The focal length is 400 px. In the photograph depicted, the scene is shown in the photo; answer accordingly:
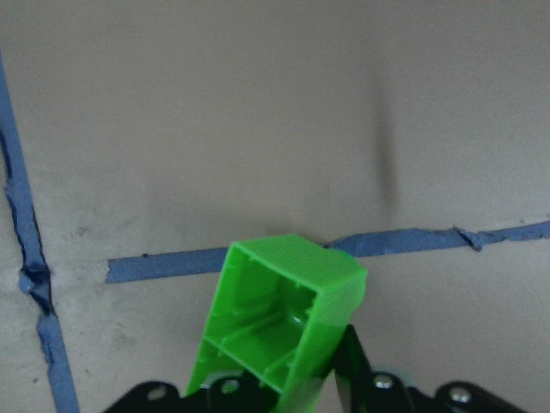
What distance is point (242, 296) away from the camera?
0.439 feet

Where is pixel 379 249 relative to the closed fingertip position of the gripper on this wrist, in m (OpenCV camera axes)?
(0.030, -0.041, 0.005)

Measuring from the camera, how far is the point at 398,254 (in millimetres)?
165

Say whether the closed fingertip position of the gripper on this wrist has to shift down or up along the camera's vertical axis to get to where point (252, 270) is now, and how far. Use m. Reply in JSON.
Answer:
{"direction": "up", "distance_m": 0.038}

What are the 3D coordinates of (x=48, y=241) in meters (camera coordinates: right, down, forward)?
(-0.093, 0.015, 0.159)

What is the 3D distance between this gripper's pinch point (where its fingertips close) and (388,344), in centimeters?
3.9

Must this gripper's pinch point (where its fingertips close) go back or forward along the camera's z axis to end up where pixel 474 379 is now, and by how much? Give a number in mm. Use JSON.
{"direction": "forward", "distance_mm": 19}

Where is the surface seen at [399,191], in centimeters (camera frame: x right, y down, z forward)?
(4.8, -0.5, 16.0)

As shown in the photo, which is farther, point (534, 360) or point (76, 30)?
point (534, 360)

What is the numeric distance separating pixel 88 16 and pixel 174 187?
68 mm

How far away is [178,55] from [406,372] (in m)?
0.161

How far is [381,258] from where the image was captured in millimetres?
165

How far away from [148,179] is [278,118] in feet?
0.183

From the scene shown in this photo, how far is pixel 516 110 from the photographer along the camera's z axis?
0.511 ft

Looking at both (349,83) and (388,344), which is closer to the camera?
(349,83)

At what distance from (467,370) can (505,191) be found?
0.081m

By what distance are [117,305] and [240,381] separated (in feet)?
0.251

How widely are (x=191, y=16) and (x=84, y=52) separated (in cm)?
4.1

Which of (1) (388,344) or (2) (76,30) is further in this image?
(1) (388,344)

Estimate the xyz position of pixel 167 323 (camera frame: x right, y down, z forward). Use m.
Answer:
(-0.048, 0.051, 0.168)

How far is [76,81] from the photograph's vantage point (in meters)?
0.147

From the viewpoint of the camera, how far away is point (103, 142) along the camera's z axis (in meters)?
0.152

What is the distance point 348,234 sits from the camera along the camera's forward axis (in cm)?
16.3

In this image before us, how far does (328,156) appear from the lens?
156 mm

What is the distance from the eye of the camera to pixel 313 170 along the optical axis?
6.19 inches
